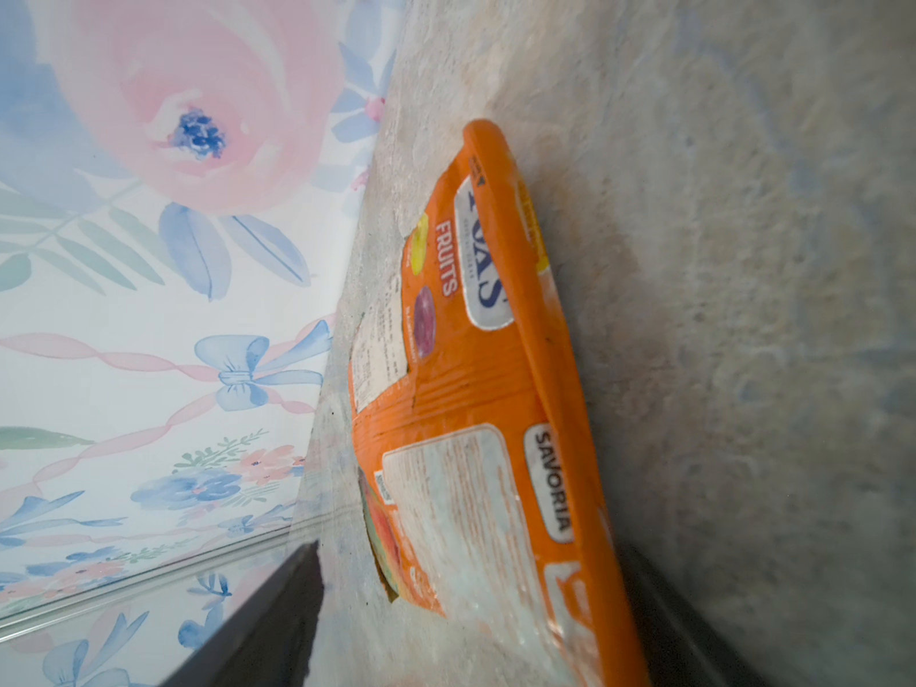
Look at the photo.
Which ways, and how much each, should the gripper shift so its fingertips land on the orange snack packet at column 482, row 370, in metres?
Right by 0.005 m, up by 0.043 m and forward by 0.016 m
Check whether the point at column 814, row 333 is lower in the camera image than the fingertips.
No
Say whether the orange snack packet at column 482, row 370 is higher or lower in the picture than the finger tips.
Higher
